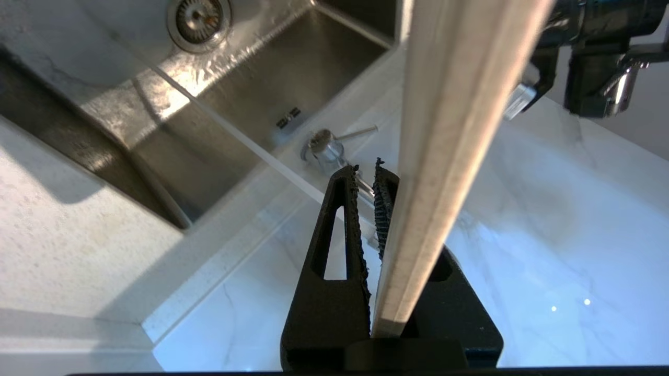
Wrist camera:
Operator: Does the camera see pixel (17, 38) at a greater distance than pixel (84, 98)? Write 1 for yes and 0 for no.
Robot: 0
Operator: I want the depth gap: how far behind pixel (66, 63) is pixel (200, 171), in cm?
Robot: 13.0 cm
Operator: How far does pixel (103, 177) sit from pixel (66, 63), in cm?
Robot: 20.0 cm
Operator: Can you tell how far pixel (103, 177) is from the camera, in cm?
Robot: 35.7 cm
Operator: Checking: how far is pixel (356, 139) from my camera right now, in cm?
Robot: 66.5 cm
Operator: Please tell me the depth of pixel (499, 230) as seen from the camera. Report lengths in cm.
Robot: 58.5 cm
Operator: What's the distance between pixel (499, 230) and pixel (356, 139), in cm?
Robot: 30.9 cm
